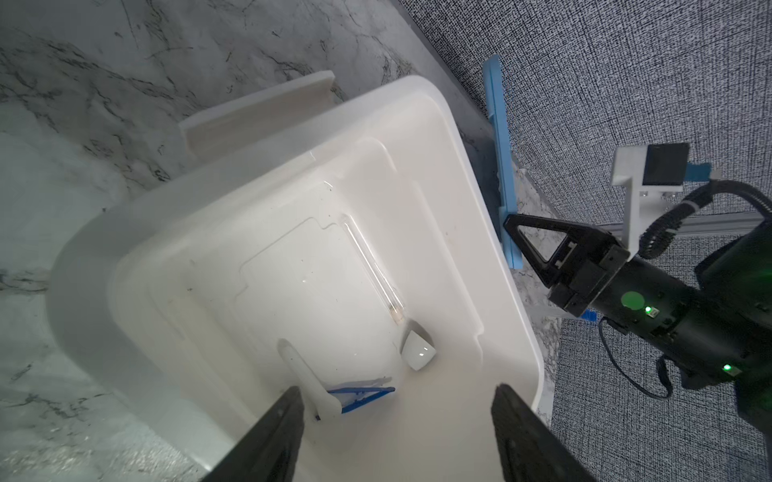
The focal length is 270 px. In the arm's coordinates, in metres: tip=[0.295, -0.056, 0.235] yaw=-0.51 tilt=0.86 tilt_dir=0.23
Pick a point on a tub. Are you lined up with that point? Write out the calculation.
Tub: at (314, 265)
Spot straight below the gripper: (242, 315)
Gap right in the picture: about 0.072 m
Gap up in the picture: about 0.046 m
Picture right, in the arm's axes = (cos(yaw), sin(yaw)) = (cos(-0.51), sin(-0.51)) = (0.873, -0.488)
Picture up, in the arm's axes = (-sin(yaw), cos(yaw)) = (0.488, 0.873)
Move = gap right * picture right + gap up * picture up = 0.072 * (0.873, -0.488) + 0.046 * (0.488, 0.873) = (0.085, 0.005) m
Goal = tip + move = (0.295, -0.056) + (0.085, 0.005) = (0.380, -0.051) m
Distance to move = sqrt(0.085^2 + 0.005^2) = 0.085 m
Lined up (within 0.02 m)? 0.085 >= 0.02, so no
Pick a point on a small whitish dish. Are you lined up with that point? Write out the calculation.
Small whitish dish: at (418, 354)
Spot straight below the gripper: (242, 315)
Gap right in the picture: about 0.213 m
Gap up in the picture: about -0.069 m
Picture right, in the arm's axes = (cos(yaw), sin(yaw)) = (cos(-0.51), sin(-0.51)) = (0.873, -0.488)
Picture up, in the arm's axes = (-sin(yaw), cos(yaw)) = (0.488, 0.873)
Move = gap right * picture right + gap up * picture up = 0.213 * (0.873, -0.488) + (-0.069) * (0.488, 0.873) = (0.152, -0.164) m
Goal = tip + move = (0.295, -0.056) + (0.152, -0.164) = (0.447, -0.220) m
Distance to move = sqrt(0.152^2 + (-0.164)^2) = 0.224 m
Lined up (within 0.02 m)? 0.224 >= 0.02, so no
